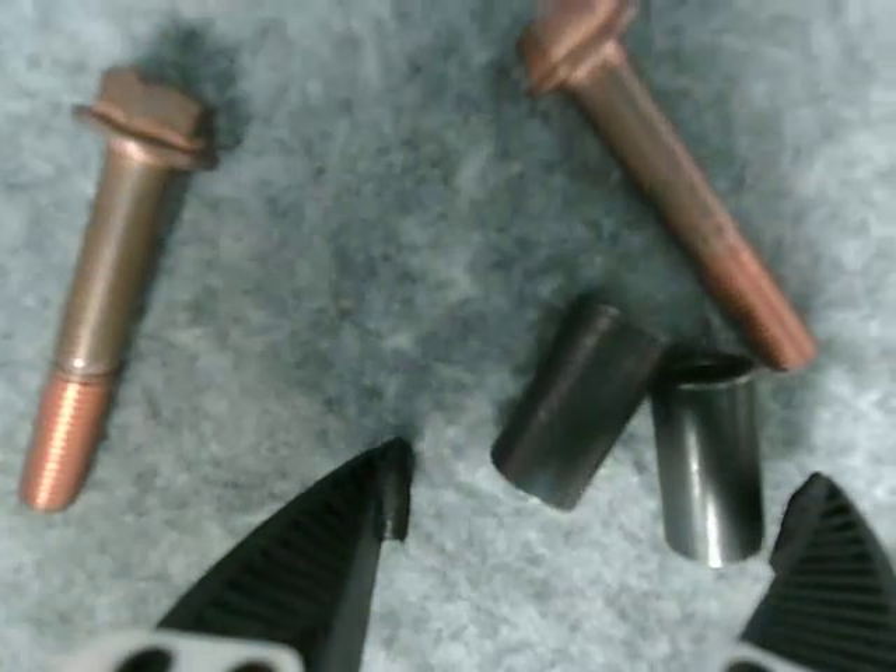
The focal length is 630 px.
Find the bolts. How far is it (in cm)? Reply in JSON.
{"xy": [115, 266], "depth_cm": 10.4}
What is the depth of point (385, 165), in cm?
11.3
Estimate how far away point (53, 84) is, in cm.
10.7
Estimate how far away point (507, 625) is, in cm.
13.9
